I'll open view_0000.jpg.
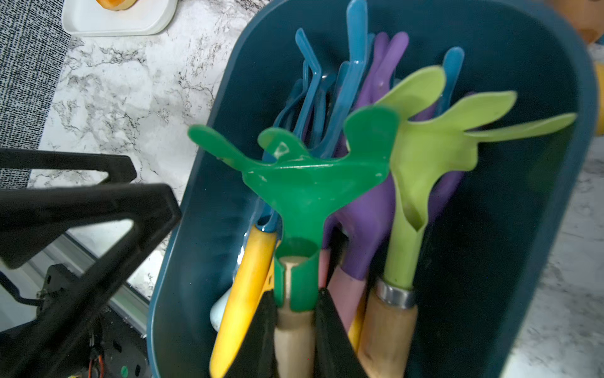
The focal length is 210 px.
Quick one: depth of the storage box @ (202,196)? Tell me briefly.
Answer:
The depth of the storage box @ (202,196) is 5.4 inches.
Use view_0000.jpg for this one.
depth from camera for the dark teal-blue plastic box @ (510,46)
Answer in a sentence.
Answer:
The camera's distance to the dark teal-blue plastic box @ (510,46) comes out to 3.7 inches.
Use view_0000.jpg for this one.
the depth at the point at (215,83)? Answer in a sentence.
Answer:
Relative to the camera, the point at (215,83) sits at a depth of 8.9 inches.
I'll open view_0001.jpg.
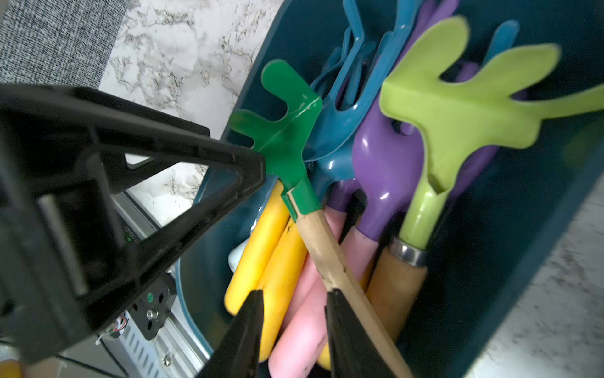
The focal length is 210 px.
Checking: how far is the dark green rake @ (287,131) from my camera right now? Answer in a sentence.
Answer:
The picture puts the dark green rake @ (287,131) at a depth of 4.6 inches.
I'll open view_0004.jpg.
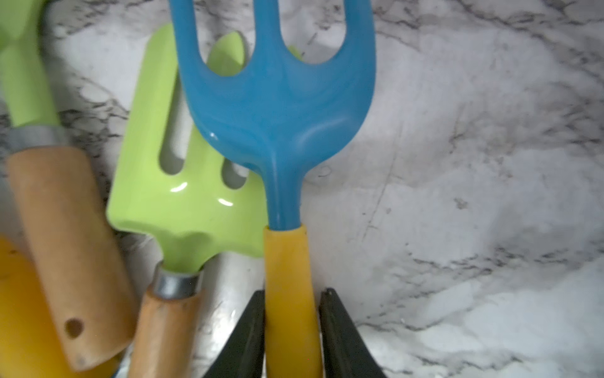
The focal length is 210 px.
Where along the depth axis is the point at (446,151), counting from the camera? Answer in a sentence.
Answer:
The point at (446,151) has a depth from the camera of 3.9 inches.
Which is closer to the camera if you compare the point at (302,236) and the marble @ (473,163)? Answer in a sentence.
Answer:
In this photo, of the point at (302,236) and the marble @ (473,163), the one closer to the camera is the point at (302,236).
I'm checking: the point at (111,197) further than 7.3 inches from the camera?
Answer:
No
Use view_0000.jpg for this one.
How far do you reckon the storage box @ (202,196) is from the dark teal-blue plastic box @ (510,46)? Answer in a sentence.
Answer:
Measured point to point, the storage box @ (202,196) and the dark teal-blue plastic box @ (510,46) are 6.8 inches apart.
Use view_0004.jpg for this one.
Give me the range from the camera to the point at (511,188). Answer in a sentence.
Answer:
Along the camera's viewing axis, the point at (511,188) is 3.9 inches out.
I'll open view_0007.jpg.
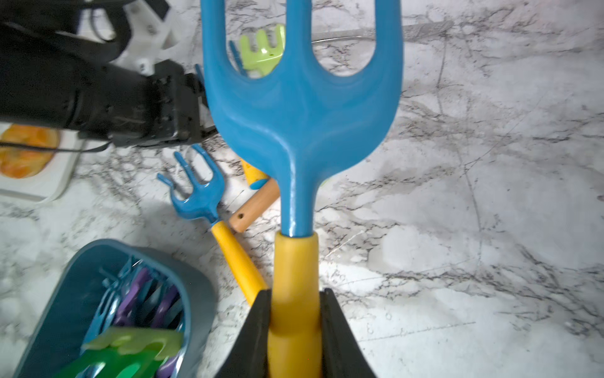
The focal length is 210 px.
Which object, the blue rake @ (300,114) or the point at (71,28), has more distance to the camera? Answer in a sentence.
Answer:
Comparing the point at (71,28) and the blue rake @ (300,114), the more distant object is the point at (71,28).
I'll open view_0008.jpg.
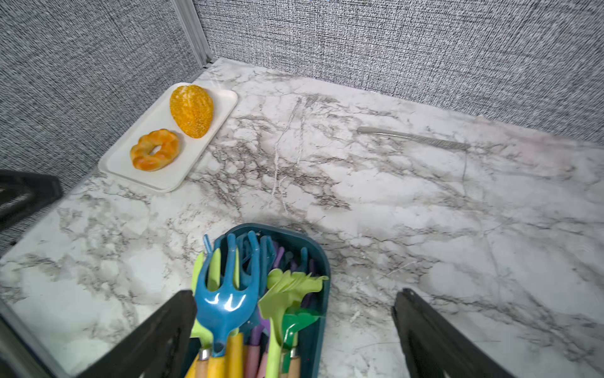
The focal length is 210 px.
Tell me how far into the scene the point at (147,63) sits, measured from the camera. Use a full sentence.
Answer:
The camera's distance to the point at (147,63) comes out to 24.3 inches.
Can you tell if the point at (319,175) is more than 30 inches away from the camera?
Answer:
No
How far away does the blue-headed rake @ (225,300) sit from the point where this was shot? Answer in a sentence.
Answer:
Looking through the camera, the blue-headed rake @ (225,300) is about 9.0 inches away.
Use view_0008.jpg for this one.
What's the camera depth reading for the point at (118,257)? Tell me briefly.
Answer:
The point at (118,257) is at a depth of 15.0 inches.
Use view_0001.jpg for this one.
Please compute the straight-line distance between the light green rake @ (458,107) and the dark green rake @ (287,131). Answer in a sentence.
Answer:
From the light green rake @ (458,107) to the dark green rake @ (287,131) it is 3.2 inches.
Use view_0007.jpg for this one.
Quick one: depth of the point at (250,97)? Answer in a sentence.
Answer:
The camera sees the point at (250,97) at a depth of 3.0 inches.
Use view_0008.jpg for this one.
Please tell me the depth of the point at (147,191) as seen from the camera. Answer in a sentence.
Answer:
Along the camera's viewing axis, the point at (147,191) is 17.8 inches out.
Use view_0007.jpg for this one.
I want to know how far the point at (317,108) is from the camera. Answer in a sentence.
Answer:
From the lens, the point at (317,108) is about 2.9 inches away.
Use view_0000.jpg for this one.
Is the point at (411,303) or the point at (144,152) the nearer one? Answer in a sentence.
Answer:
Comparing how far the point at (411,303) and the point at (144,152) are from the camera, the nearer is the point at (411,303).
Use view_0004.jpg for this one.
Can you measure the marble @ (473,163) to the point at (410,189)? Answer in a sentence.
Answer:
The estimated distance from the point at (410,189) to the marble @ (473,163) is 1.2 inches.
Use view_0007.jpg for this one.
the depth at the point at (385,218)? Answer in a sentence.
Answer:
The point at (385,218) has a depth from the camera of 9.3 inches.
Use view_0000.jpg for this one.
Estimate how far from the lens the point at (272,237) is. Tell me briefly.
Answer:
The point at (272,237) is at a depth of 5.3 inches.
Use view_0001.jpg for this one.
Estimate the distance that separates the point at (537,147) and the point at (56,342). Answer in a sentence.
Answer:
The real-world distance between the point at (537,147) and the point at (56,342) is approximately 7.5 inches.
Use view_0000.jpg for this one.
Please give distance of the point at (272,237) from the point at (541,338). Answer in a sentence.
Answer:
From the point at (272,237) to the point at (541,338) it is 6.6 inches.
